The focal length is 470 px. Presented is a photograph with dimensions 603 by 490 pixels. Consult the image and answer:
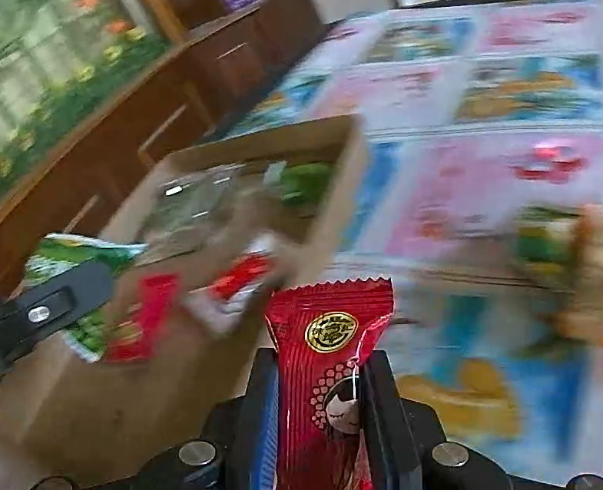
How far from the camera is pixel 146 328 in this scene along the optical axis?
0.973ft

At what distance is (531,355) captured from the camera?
19.2 cm

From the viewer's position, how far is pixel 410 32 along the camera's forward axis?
1.797 ft

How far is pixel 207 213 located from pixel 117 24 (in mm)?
1181

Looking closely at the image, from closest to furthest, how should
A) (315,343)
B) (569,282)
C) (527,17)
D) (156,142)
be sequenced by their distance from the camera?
(315,343)
(569,282)
(527,17)
(156,142)

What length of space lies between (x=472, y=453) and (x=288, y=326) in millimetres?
60

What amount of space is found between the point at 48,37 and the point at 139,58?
0.290 meters

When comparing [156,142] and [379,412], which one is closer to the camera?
[379,412]

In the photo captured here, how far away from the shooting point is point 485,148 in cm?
31.6

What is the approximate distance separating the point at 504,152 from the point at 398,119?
121 mm

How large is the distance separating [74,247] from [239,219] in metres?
0.188

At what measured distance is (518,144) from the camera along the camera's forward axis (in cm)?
30.2

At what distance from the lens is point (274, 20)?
1.493 m

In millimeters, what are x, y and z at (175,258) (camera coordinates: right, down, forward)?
(-99, 11, 363)

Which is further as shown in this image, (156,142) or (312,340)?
(156,142)

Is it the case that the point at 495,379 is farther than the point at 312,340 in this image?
Yes

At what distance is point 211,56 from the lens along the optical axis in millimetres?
1411

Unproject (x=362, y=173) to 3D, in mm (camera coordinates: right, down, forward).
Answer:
(45, -52, 344)

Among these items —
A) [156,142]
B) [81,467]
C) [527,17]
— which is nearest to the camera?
[81,467]

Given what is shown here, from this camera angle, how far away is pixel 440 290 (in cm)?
24.3

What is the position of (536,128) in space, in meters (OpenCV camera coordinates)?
(0.171, -0.085, 0.307)

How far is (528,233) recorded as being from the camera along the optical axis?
0.208 m

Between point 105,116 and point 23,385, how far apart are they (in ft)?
3.257
